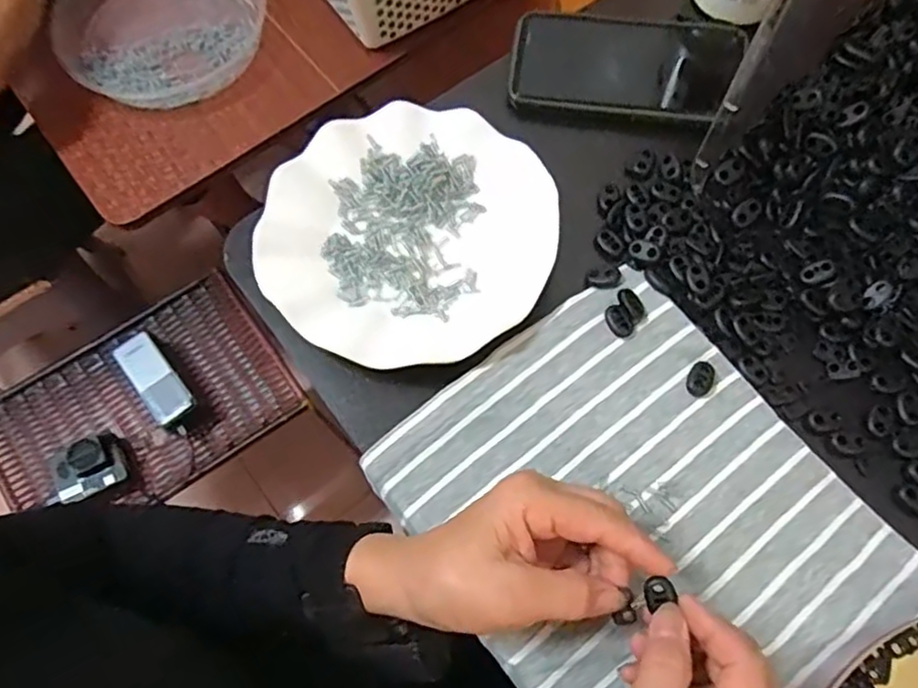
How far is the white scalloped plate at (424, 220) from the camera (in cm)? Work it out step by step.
Edges: (252, 235), (560, 235)
Real span ≈ 19.6 cm
Span in pixels = 560 − 252 = 308 px
Focal length ≈ 660 px
Distance from the camera = focal length × real span / span in pixels = 660 × 19.6 / 308 = 42.0 cm
